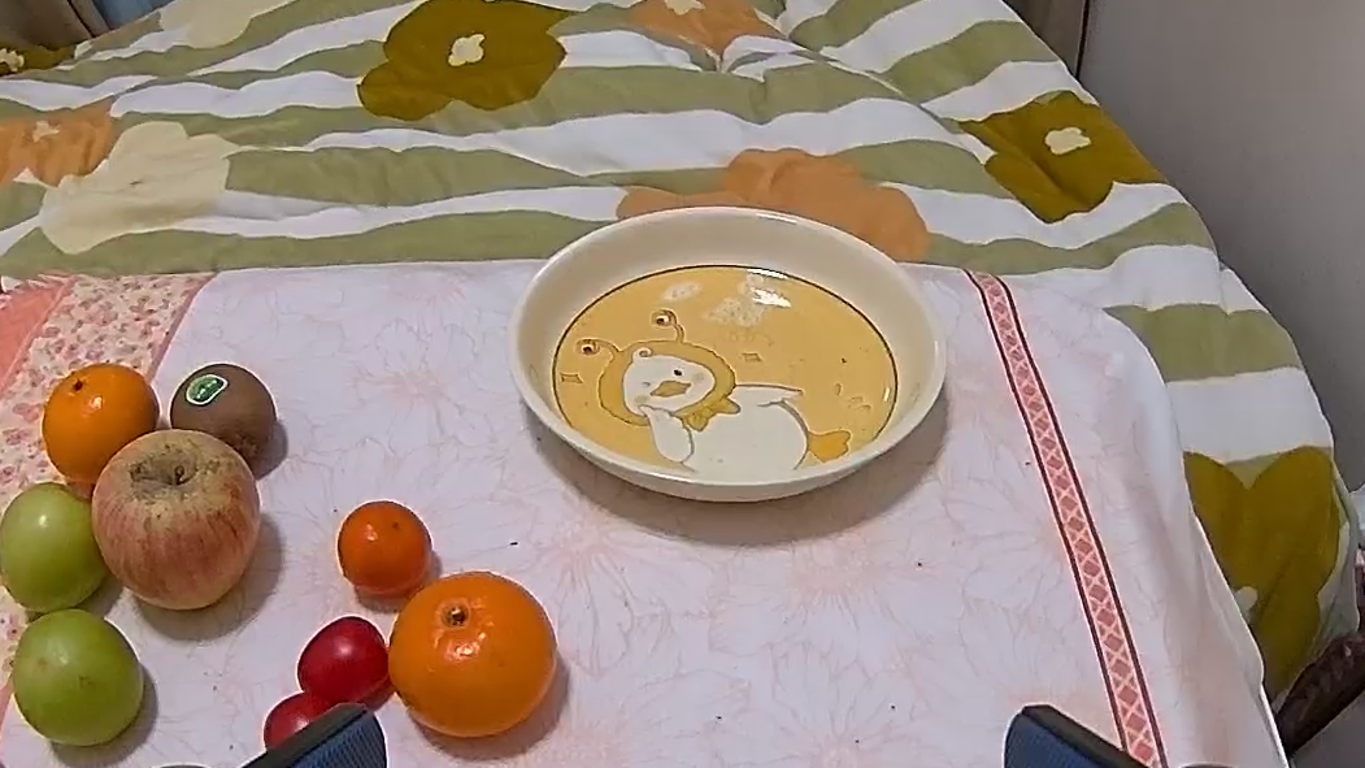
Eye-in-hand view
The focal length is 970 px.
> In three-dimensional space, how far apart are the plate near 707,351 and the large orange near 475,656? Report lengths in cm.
21.2cm
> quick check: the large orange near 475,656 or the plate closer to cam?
The large orange
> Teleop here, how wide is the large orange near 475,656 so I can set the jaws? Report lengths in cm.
5.9cm
